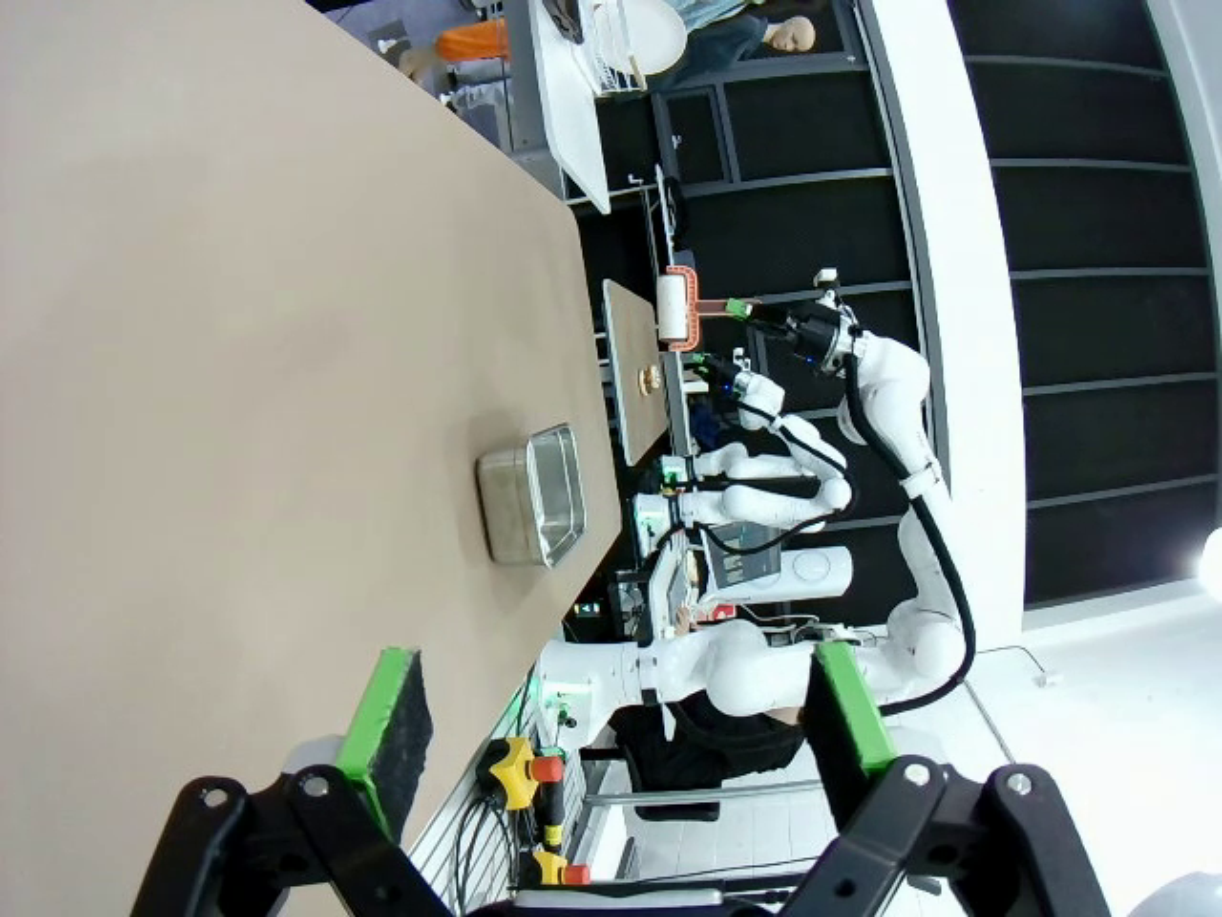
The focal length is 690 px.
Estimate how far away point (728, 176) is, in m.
3.711
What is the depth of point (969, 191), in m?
3.383
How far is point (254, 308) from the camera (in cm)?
33.5
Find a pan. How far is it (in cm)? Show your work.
Location: (531, 493)
Opposite edges: (523, 441), (541, 566)
Size in pixels = √((541 − 523)² + (566 − 441)²) = 126 px
Real size ≈ 11.4 cm
Depth = focal length × real size / size in pixels = 690 × 11.4 / 126 = 62.4 cm
